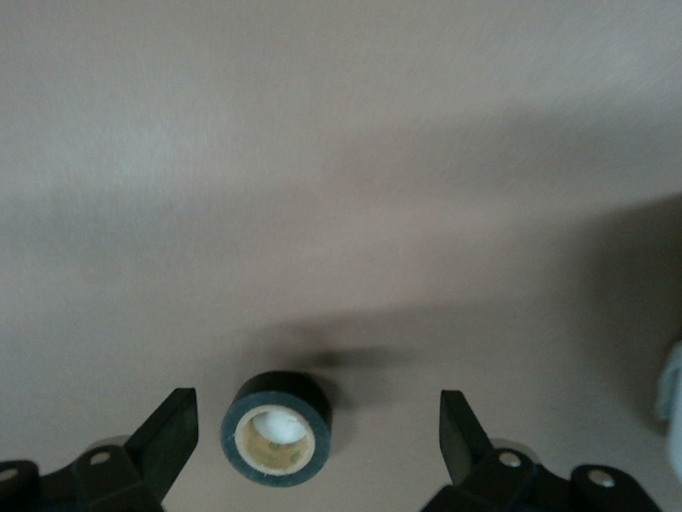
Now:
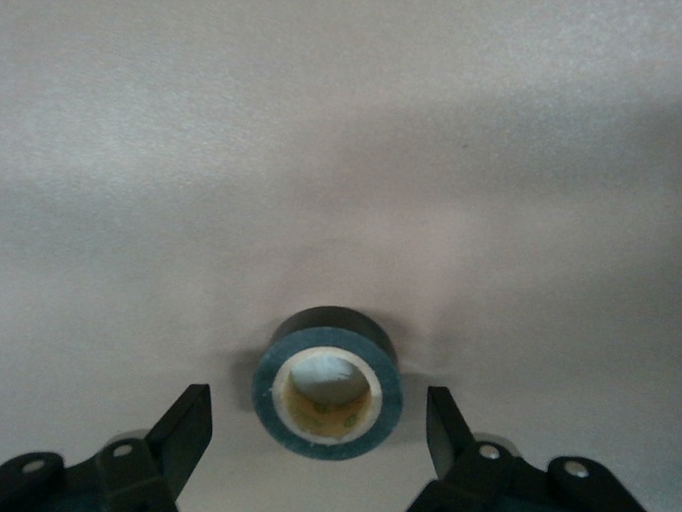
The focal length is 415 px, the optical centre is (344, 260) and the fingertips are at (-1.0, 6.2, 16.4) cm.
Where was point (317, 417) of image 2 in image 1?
[271, 453]
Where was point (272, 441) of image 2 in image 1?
[238, 470]
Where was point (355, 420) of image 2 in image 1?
[298, 457]
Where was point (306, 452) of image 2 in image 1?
[261, 481]
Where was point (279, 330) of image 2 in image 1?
[242, 389]
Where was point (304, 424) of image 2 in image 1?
[260, 459]
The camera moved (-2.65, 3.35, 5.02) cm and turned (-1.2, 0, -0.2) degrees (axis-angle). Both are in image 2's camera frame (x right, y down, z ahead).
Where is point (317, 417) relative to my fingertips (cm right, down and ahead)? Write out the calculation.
Match in image 1: (271, 453)
Lens distortion: small
Without the rotation = (271, 453) rotated by (1.2, 0, 0.2) degrees = (271, 442)
Disparity in x = 271 - 317 = -46 px
Pixels from centre = 271 - 344 = -73 px
Depth = (focal length * move right - pixels from centre * move ahead) / disparity = (415 * (-2.65) - (-73) * 5.02) / (-46) = (-1099.75 - (-366.46)) / (-46) = -733.29 / (-46) = 15.9 cm
Right of the camera = (x - centre x) * depth / focal length = (317 - 344) * 15.9 / 415 = -1.0 cm
Down from the camera = (y - centre y) * depth / focal length = (417 - 260) * 15.9 / 415 = 6.0 cm
From the fingertips = (right, down, depth) - fingertips = (-1.0, 6.0, 15.9) - (-1.0, 6.2, 16.4) = (0.0, -0.2, -0.5) cm
Between the fingers? yes
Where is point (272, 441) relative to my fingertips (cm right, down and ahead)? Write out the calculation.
Match in image 1: (238, 470)
Lens distortion: small
Without the rotation = (238, 470) rotated by (1.2, 0, 0.2) degrees = (238, 459)
Disparity in x = 238 - 272 = -34 px
Pixels from centre = 238 - 344 = -106 px
Depth = (focal length * move right - pixels from centre * move ahead) / disparity = (415 * (-2.65) - (-106) * 5.02) / (-34) = (-1099.75 - (-532.12)) / (-34) = -567.63 / (-34) = 16.7 cm
Right of the camera = (x - centre x) * depth / focal length = (272 - 344) * 16.7 / 415 = -2.9 cm
Down from the camera = (y - centre y) * depth / focal length = (441 - 260) * 16.7 / 415 = 7.3 cm
From the fingertips = (right, down, depth) - fingertips = (-2.9, 7.3, 16.7) - (-1.0, 6.2, 16.4) = (-1.9, 1.1, 0.3) cm
Between the fingers? maybe
